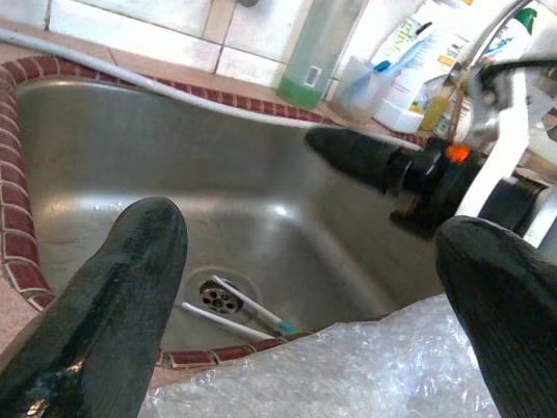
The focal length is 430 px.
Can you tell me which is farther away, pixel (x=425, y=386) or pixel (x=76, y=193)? pixel (x=76, y=193)
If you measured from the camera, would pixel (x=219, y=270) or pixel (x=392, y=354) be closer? pixel (x=392, y=354)
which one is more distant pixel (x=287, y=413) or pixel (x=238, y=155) pixel (x=238, y=155)
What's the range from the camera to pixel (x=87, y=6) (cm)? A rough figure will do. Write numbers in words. forty-four centimetres
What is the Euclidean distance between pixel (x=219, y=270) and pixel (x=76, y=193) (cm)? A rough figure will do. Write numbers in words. seventeen centimetres
